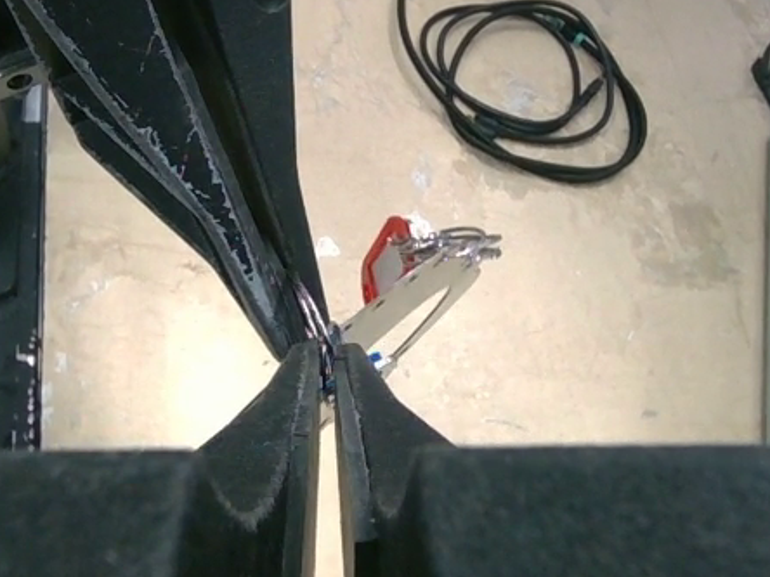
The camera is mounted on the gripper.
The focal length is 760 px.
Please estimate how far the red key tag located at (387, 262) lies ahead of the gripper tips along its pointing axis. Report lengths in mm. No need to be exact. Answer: 35 mm
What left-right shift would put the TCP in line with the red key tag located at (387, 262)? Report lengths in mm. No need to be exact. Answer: 14 mm to the right
